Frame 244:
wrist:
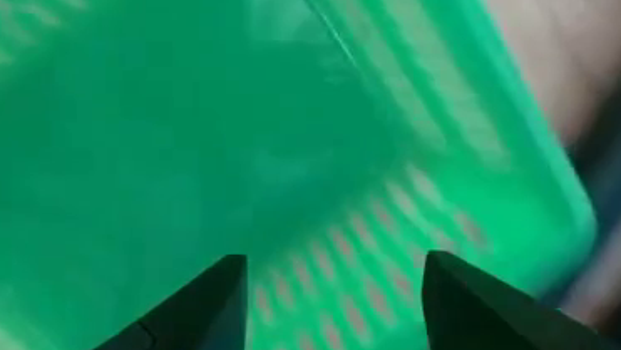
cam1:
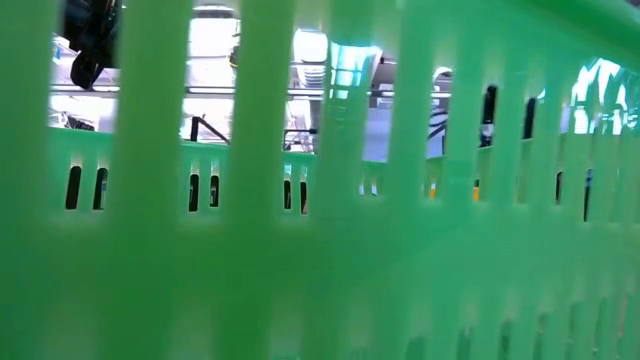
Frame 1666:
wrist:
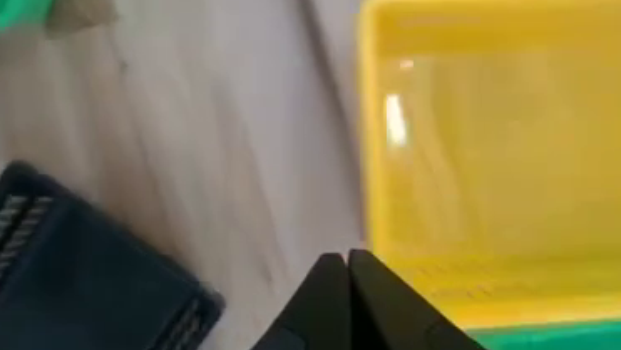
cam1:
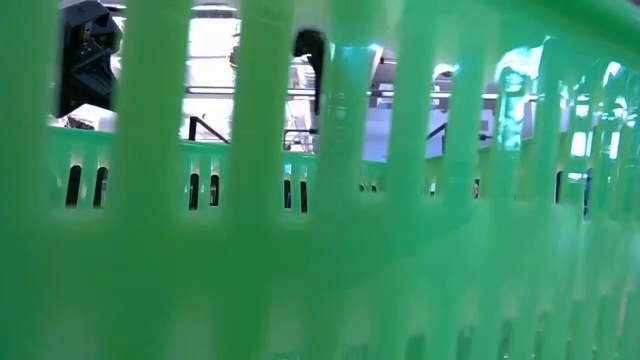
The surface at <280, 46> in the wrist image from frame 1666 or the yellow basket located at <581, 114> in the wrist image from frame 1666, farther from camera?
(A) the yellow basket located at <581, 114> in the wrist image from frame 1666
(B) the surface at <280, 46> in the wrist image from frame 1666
(B)
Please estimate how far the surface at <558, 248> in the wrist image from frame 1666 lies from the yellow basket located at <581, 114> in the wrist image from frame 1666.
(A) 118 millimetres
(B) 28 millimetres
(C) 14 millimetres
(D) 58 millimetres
(D)
